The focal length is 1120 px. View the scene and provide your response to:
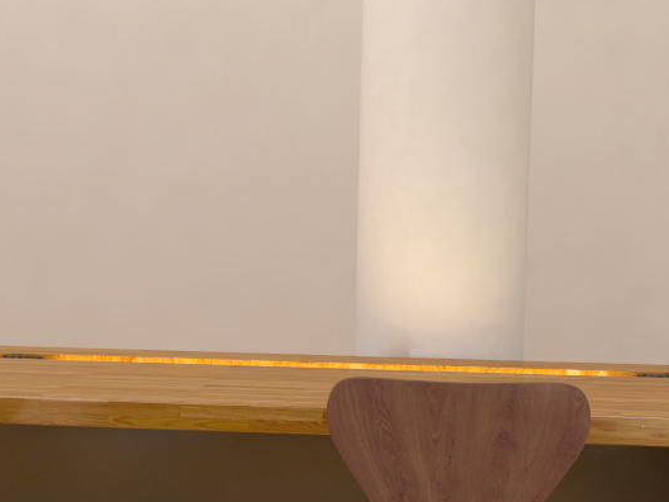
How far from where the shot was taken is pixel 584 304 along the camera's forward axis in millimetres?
4362

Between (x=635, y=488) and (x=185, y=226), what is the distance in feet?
7.75

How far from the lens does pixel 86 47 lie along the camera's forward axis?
4462 millimetres

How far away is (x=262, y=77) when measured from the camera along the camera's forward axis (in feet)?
14.5

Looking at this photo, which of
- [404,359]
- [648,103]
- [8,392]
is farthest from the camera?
[648,103]

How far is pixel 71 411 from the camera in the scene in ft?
6.28

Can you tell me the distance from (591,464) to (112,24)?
2751 mm

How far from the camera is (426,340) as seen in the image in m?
2.66

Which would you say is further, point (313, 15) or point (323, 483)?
point (313, 15)

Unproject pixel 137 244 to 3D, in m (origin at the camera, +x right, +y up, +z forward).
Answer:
(-0.78, 0.03, 4.47)

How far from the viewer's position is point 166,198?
4.45 meters

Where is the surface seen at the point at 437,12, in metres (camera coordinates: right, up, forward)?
(0.24, 0.55, 2.64)

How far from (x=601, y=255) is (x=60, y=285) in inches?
84.1

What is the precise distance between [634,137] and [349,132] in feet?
3.58

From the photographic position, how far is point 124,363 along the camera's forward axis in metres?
2.41

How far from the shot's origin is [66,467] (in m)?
2.66

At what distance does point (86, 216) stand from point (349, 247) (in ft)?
3.46

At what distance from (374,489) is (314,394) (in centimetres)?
36

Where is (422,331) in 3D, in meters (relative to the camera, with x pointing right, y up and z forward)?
(0.21, -0.19, 2.66)

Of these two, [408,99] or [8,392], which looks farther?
[408,99]

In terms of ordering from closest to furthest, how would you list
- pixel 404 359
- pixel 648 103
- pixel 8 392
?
1. pixel 8 392
2. pixel 404 359
3. pixel 648 103

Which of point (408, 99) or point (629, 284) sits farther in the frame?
point (629, 284)

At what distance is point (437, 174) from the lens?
2647 millimetres
